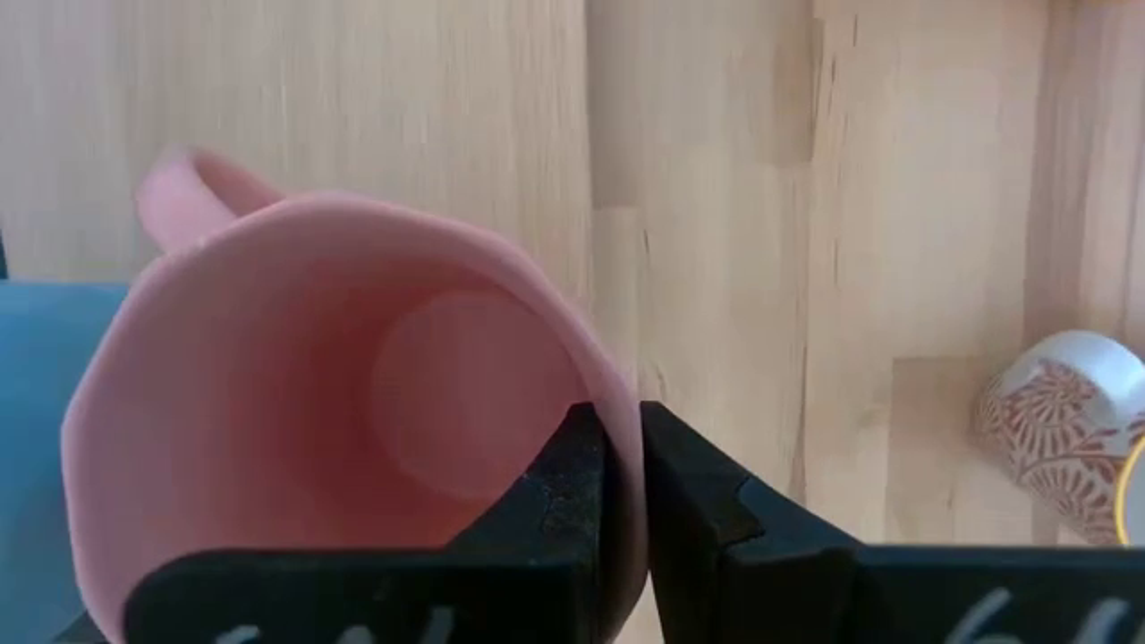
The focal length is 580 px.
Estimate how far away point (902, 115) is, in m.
0.301
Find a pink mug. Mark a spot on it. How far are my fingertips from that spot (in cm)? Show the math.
Where the fingertips would meet: pixel (630, 423), depth ≈ 10.9 cm
Pink mug: pixel (347, 360), depth ≈ 14.4 cm
Forward = object depth − fingertip depth = 14.4 − 10.9 = 3.5 cm
Right of the fingertips ≈ -6.7 cm
Down from the fingertips ≈ -1.0 cm
Straight-line distance = √(forward² + right² + down²) = √(3.5² + (-6.7)² + (-1.0)²) = 7.6 cm
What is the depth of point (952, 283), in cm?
31.1
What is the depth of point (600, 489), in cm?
7.2
